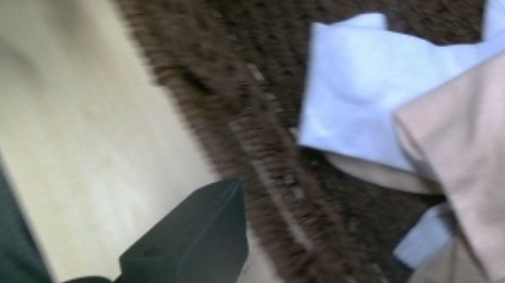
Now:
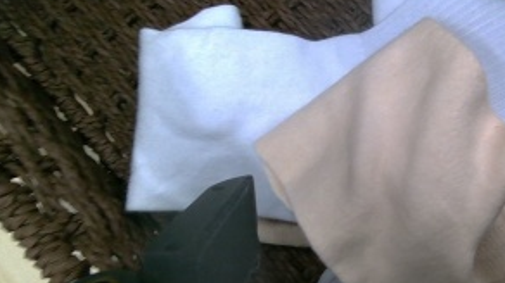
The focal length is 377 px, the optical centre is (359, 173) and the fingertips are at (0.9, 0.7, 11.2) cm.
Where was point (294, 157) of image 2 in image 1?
[426, 121]
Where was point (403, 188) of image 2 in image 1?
out of view
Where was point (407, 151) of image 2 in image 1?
out of view
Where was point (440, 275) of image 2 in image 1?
out of view
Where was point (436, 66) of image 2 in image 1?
out of view
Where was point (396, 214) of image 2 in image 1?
[500, 164]
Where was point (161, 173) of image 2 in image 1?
[324, 123]
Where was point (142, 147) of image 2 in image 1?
[312, 103]
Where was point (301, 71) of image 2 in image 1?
[431, 65]
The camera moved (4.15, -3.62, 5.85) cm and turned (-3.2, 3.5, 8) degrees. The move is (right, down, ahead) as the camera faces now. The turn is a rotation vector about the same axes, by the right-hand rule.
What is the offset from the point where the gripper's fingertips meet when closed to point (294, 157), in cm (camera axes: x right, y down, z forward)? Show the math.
Match in image 1: (426, 121)
Lens distortion: small
With the camera's turn undone = (426, 121) rotated by (3.2, -3.5, -8) degrees = (394, 93)
Shift in x = 394 - 294 = 100 px
Pixels from centre = 394 - 359 = 35 px
Depth = (focal length * move right - pixels from centre * move ahead) / shift = (377 * 4.15 - 35 * 5.85) / 100 = (1564.55 - 204.75) / 100 = 1359.8 / 100 = 13.6 cm
Right of the camera = (x - centre x) * depth / focal length = (294 - 359) * 13.6 / 377 = -2.3 cm
Down from the camera = (y - centre y) * depth / focal length = (157 - 173) * 13.6 / 377 = -0.6 cm
From the fingertips = (right, down, depth) - fingertips = (-2.3, -0.6, 13.6) - (0.9, 0.7, 11.2) = (-3.2, -1.3, 2.4) cm
Would the fingertips close on that exact spot? no
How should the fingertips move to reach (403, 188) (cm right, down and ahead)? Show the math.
Match in image 1: out of view, so can't triangulate
Estimated depth ~ 11.9 cm
Right of the camera = (x - centre x) * depth / focal length = (403 - 359) * 11.9 / 377 = 1.4 cm
Down from the camera = (y - centre y) * depth / focal length = (188 - 173) * 11.9 / 377 = 0.5 cm
From the fingertips = (right, down, depth) - fingertips = (1.4, 0.5, 11.9) - (0.9, 0.7, 11.2) = (0.5, -0.2, 0.7) cm
Would the fingertips close on that exact spot? maybe
